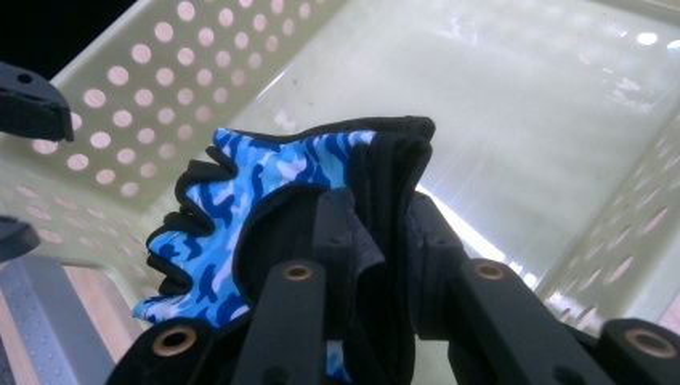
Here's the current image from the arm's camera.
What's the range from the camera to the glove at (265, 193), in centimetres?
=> Approximately 11.9 cm
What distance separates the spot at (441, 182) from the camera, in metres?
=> Approximately 0.172 m
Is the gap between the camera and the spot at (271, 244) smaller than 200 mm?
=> Yes
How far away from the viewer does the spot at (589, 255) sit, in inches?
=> Approximately 4.0 in
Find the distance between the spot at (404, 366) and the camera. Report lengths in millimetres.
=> Approximately 87 mm
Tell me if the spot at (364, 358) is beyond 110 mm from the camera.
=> No
